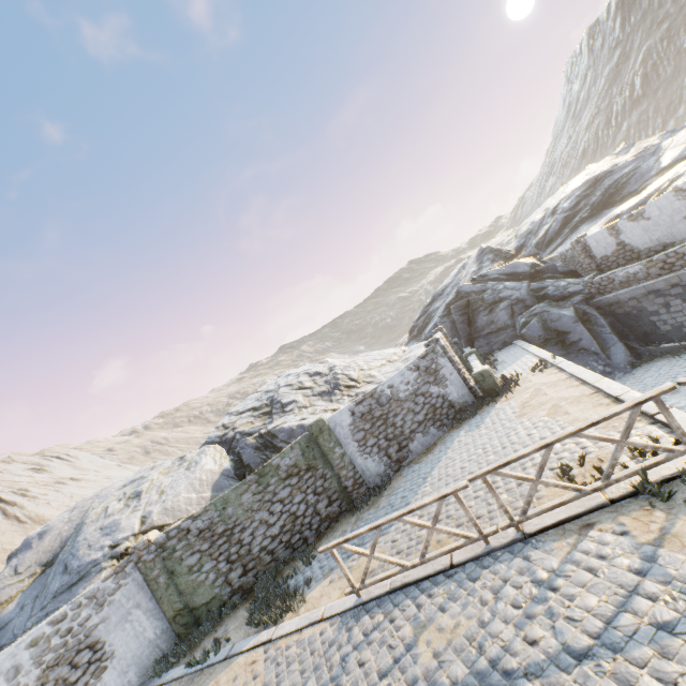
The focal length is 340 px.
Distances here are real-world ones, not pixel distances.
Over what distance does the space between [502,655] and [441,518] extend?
12.0ft

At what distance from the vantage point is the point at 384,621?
6.11 metres

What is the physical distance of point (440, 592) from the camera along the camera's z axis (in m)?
5.94

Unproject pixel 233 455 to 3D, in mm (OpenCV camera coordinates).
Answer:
(-5826, 5939, 18188)

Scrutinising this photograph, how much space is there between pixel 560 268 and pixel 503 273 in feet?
10.3

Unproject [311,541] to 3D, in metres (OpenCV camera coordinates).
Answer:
(-1.04, 6.55, 11.30)

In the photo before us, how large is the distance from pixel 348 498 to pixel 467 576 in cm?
644

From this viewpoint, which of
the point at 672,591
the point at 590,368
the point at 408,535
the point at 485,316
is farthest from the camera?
the point at 485,316

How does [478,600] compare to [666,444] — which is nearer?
[478,600]

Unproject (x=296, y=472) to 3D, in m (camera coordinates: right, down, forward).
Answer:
(-1.59, 4.40, 11.70)

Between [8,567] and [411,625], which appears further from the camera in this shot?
[8,567]

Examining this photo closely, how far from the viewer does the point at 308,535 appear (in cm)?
1133

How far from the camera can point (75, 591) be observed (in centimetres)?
1048

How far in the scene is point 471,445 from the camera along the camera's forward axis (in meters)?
10.7

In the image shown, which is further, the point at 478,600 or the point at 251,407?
the point at 251,407

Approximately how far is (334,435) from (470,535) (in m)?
6.42

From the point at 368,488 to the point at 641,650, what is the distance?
29.3 feet

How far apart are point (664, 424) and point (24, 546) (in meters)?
21.9

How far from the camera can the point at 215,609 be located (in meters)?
10.3

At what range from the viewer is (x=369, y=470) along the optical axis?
1224 centimetres

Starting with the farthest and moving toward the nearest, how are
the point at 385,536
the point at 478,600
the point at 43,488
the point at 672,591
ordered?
the point at 43,488 > the point at 385,536 > the point at 478,600 > the point at 672,591

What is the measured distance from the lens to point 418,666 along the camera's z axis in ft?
16.1

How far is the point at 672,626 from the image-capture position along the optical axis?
11.7ft
